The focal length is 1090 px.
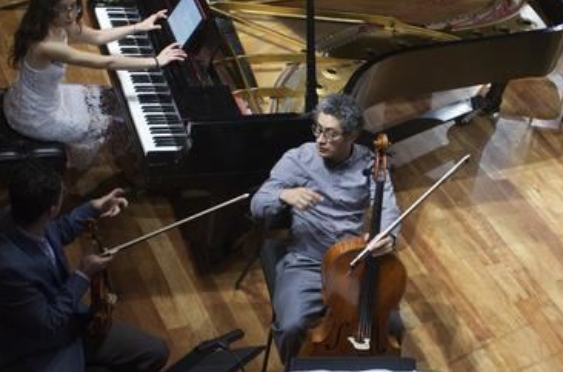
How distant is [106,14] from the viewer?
509 centimetres

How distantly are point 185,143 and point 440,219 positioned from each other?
157 cm

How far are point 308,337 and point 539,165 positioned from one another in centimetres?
232

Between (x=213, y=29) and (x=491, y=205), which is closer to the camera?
(x=213, y=29)

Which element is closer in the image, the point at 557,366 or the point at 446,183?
the point at 557,366

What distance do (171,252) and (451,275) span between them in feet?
4.31

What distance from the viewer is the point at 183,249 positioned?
16.5ft

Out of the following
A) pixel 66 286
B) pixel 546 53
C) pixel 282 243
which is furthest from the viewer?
pixel 546 53

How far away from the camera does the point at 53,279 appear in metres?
3.51

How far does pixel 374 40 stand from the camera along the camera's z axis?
16.6 feet

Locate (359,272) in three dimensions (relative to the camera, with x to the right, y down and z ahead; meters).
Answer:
(0.27, 0.30, 3.81)

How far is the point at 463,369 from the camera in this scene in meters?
4.69

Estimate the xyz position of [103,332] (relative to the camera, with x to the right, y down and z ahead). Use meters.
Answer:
(-0.60, 0.50, 3.70)

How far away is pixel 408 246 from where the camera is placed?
5.23 meters

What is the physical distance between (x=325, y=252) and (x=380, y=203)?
42cm

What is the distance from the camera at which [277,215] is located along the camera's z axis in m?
4.18

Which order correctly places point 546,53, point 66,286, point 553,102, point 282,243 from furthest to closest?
point 553,102
point 546,53
point 282,243
point 66,286

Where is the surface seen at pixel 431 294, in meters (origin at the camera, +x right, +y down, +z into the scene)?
(0.69, 0.50, 5.01)

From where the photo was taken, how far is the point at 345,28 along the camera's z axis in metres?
5.06

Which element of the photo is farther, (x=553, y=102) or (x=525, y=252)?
(x=553, y=102)

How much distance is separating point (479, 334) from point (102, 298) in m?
1.95

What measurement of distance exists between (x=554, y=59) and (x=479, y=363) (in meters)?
1.59

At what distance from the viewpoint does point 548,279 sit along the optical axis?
5169 millimetres
